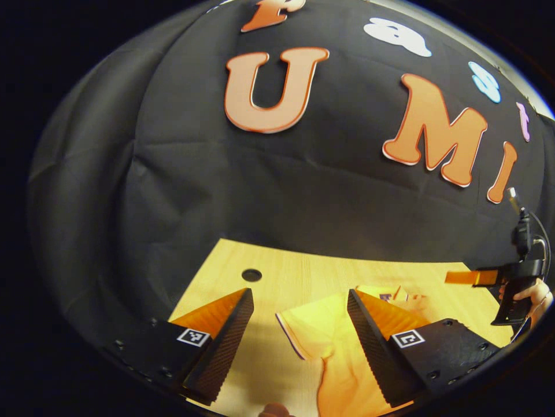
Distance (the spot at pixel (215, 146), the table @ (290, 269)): 18.0 inches
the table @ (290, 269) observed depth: 20.3 inches
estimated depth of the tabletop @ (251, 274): 18.9 inches
